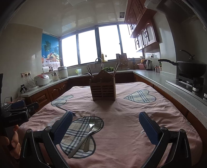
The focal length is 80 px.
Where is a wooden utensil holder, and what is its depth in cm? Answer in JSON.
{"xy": [103, 90], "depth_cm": 46.7}
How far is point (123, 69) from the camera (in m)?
1.868
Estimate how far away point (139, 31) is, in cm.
125.8
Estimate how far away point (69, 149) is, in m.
0.164
